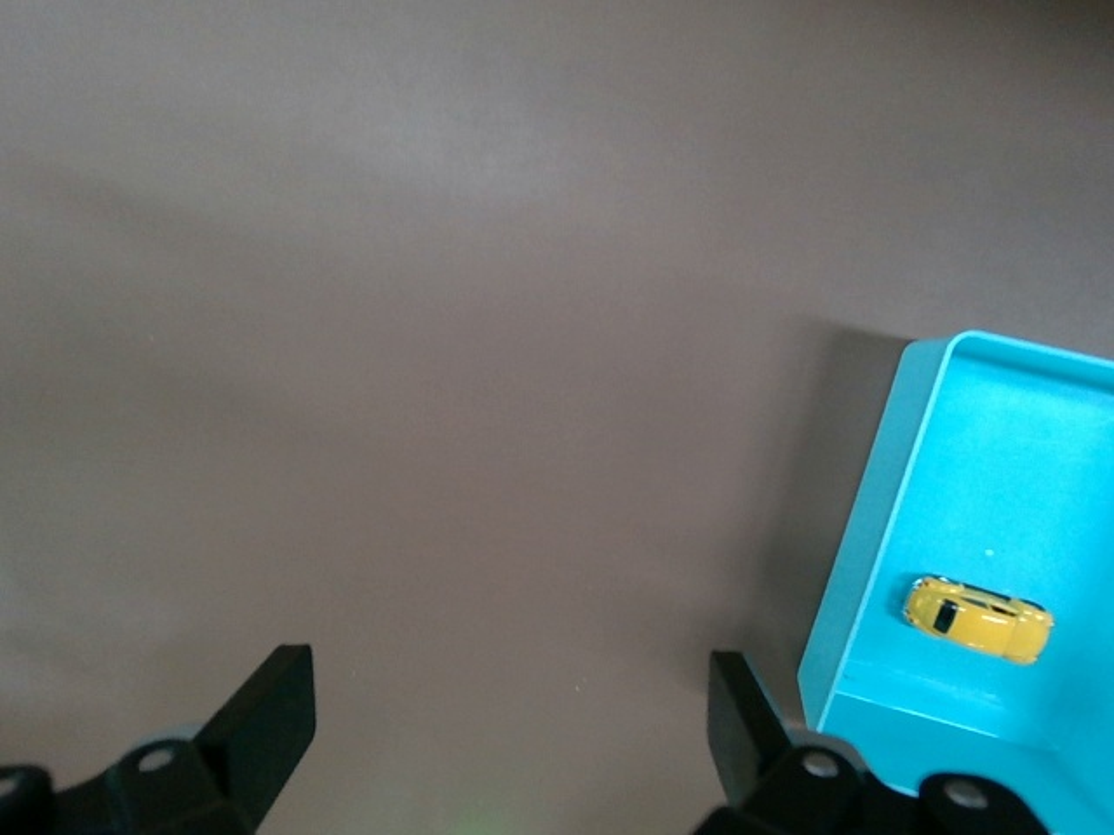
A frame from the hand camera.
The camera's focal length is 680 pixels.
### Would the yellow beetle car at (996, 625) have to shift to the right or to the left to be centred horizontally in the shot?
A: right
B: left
B

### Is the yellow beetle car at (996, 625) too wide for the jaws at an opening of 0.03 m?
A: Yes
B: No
A

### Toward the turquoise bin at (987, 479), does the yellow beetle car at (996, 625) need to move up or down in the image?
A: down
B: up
B

